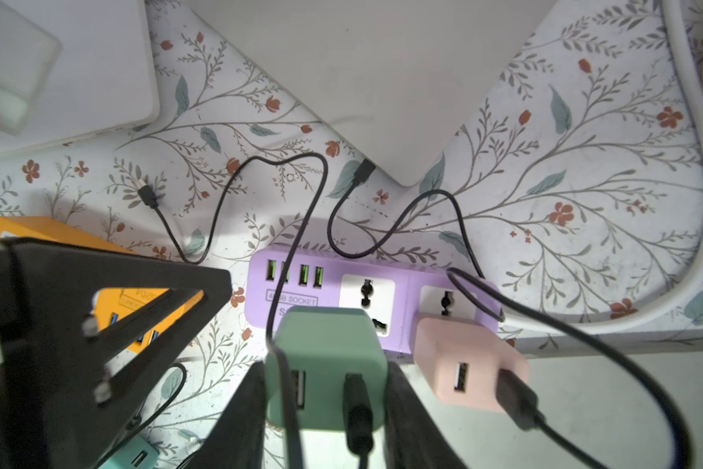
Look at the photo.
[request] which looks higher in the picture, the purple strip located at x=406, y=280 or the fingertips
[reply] the purple strip located at x=406, y=280
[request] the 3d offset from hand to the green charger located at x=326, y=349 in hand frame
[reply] right by 0.000 m, up by 0.017 m and back by 0.002 m
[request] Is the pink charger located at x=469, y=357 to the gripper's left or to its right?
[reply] right
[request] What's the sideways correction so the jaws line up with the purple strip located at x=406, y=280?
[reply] right by 0.050 m
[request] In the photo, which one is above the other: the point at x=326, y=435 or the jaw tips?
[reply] the jaw tips
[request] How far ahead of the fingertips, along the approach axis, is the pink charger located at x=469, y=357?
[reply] 0.020 m
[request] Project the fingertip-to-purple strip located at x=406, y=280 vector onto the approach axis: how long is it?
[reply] 0.073 m
